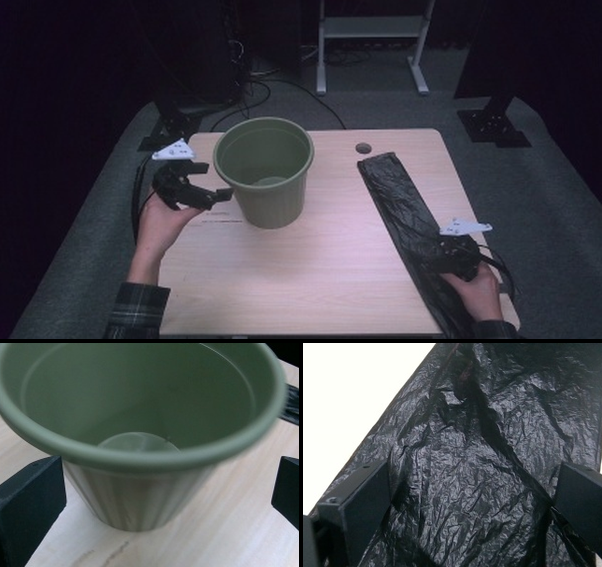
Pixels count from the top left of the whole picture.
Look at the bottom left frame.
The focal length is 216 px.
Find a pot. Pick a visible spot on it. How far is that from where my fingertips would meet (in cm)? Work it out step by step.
Where the fingertips would meet: at (167, 462), depth ≈ 11.4 cm
Pot: at (138, 428), depth ≈ 34.0 cm
Forward = object depth − fingertip depth = 34.0 − 11.4 = 22.6 cm
Right of the fingertips ≈ -2.8 cm
Down from the fingertips ≈ -3.8 cm
Total distance = √(forward² + right² + down²) = √(22.6² + (-2.8)² + (-3.8)²) = 23.1 cm
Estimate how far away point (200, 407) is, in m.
0.271
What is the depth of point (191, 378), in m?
0.266
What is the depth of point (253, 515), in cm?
30.2
